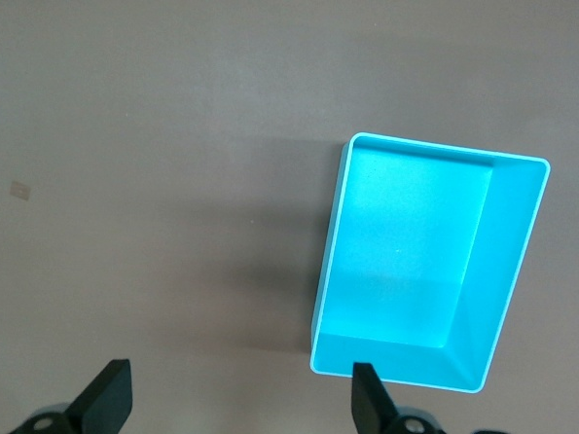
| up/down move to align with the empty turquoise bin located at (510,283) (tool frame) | 38 millimetres down |
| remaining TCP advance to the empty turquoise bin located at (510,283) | 306 millimetres |
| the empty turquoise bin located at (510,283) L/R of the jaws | right |
